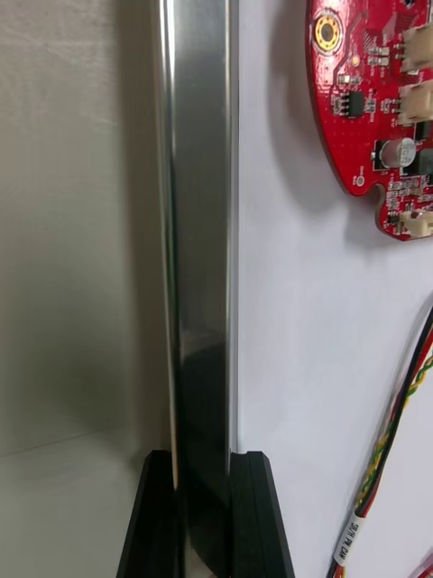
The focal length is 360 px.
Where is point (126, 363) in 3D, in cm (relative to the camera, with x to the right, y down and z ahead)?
(-2.2, 2.0, 9.6)

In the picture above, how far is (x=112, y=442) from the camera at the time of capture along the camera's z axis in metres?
0.10

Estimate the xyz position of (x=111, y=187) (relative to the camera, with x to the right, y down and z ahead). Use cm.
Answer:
(-2.3, -2.4, 8.3)

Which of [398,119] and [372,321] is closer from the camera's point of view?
[398,119]

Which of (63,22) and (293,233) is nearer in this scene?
(63,22)

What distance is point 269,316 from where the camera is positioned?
10.9 cm

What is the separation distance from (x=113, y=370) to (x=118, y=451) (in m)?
0.03

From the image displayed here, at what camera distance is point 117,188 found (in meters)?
0.08

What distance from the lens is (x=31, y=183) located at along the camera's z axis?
3.08 inches

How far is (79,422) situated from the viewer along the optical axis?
0.314 ft

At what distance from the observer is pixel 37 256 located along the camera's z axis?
0.270ft

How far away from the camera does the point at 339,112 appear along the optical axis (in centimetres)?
9.0

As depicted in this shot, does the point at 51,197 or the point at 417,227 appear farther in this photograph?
the point at 417,227

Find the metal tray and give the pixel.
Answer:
(198, 225)

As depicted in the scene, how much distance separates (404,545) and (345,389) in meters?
0.09

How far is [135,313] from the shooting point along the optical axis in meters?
0.09

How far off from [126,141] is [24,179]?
2.4 centimetres

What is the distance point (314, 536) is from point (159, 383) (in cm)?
10.2
